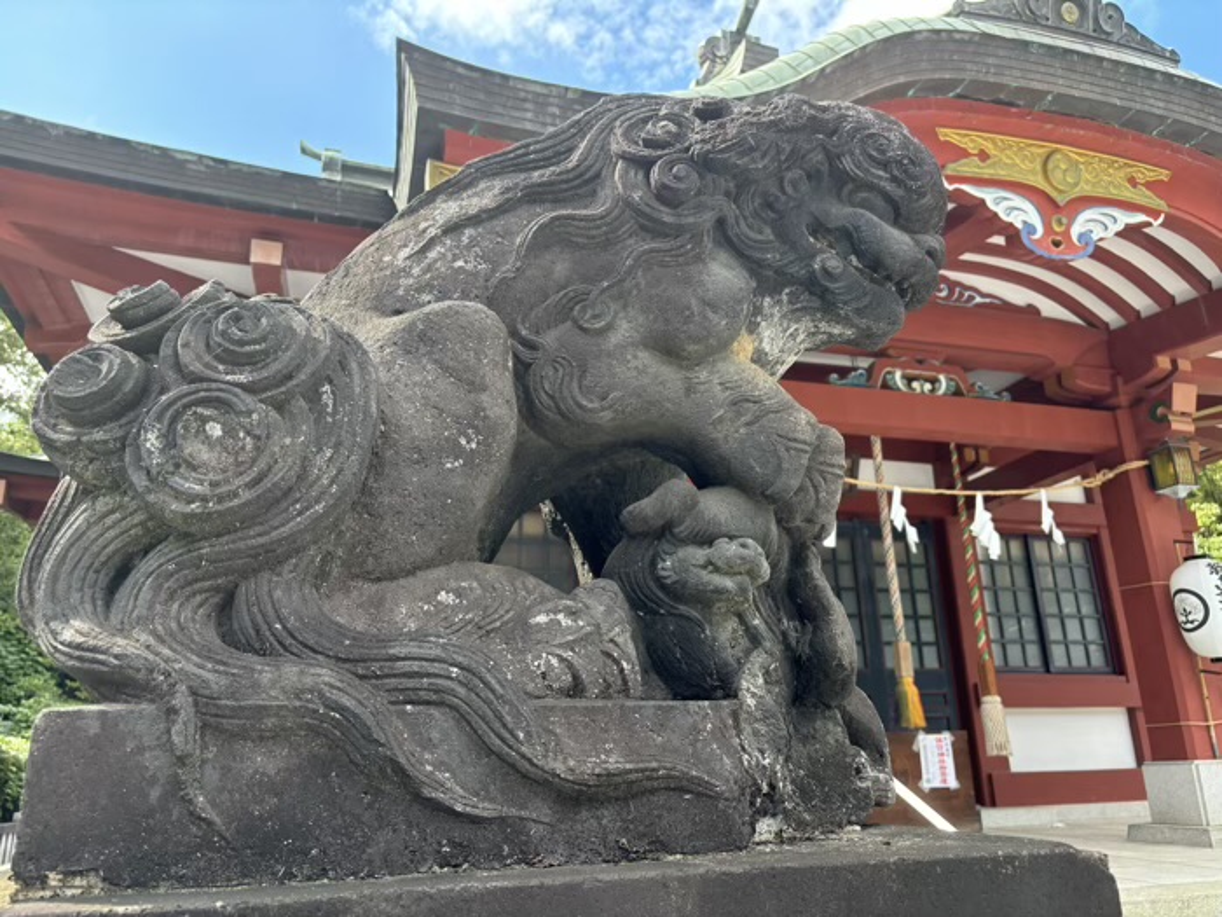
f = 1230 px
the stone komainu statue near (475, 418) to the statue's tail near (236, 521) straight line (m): 0.30
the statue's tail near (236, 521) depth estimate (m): 1.36
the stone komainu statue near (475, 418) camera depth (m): 1.48
